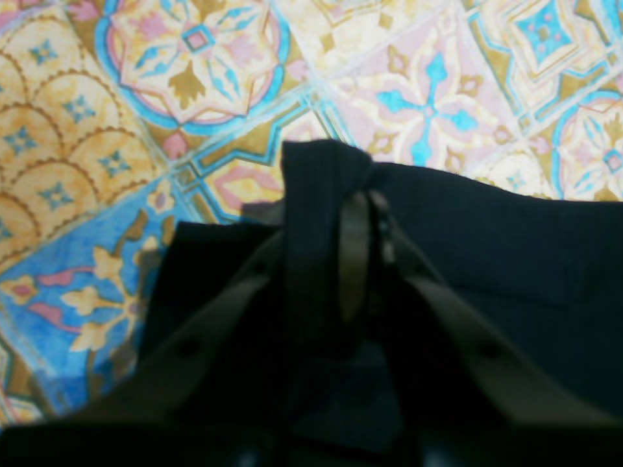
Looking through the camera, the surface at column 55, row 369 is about 170 millimeters away.
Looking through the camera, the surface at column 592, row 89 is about 200 millimeters away.
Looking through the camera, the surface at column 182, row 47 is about 176 millimeters away.
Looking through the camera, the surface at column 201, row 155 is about 177 millimeters away.
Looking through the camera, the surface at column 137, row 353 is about 171 millimeters away.
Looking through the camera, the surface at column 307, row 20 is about 182 millimeters away.
